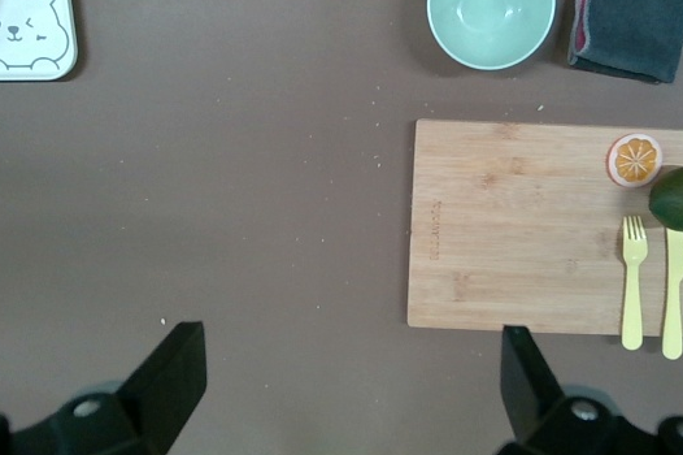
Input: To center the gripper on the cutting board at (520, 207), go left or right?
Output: right
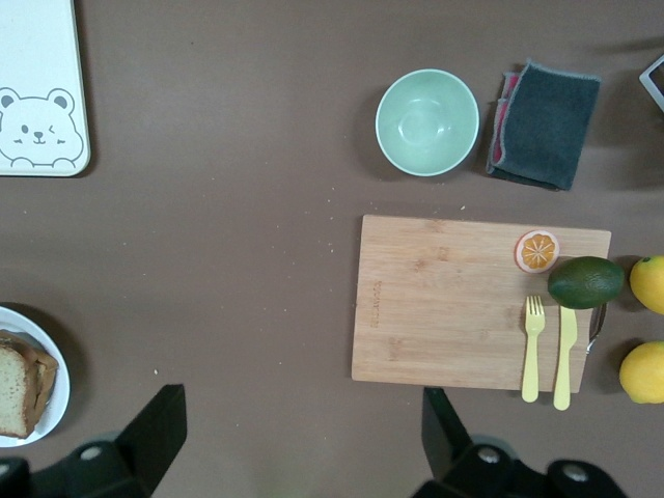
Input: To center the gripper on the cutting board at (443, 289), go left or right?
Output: right
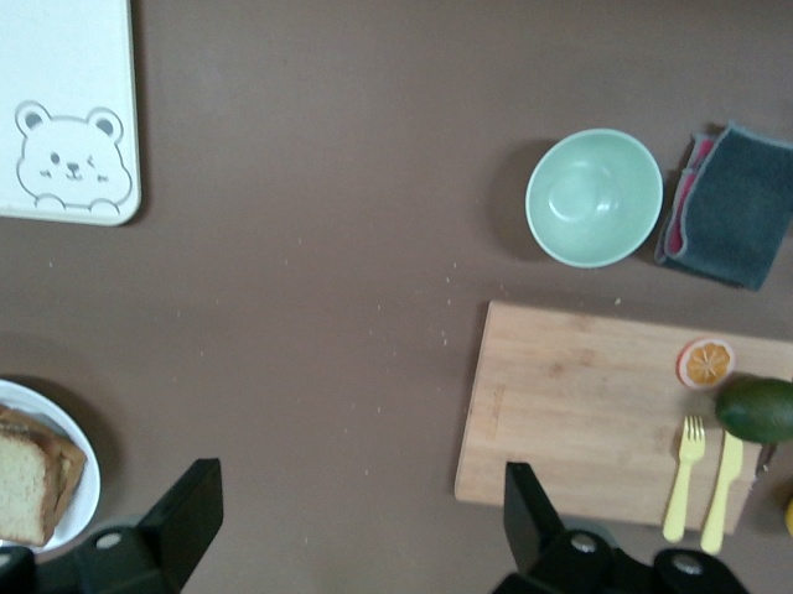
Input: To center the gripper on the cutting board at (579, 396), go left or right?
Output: right
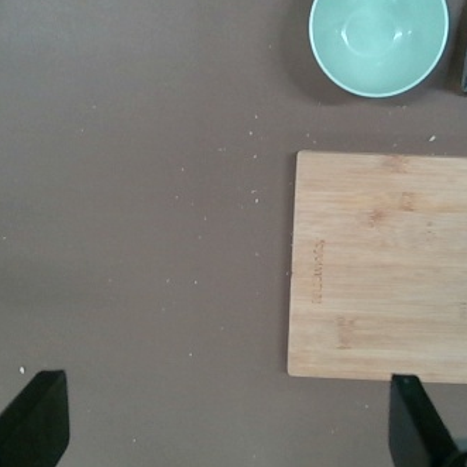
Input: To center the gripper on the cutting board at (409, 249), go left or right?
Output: right
